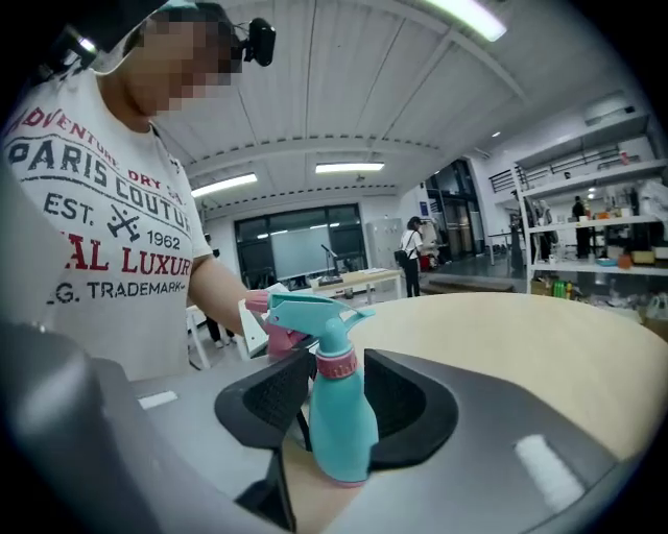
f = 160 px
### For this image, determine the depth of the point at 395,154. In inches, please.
99 inches

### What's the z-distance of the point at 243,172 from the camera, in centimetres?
235 centimetres

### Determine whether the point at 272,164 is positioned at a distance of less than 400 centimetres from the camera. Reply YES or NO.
YES

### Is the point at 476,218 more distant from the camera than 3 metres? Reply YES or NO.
YES

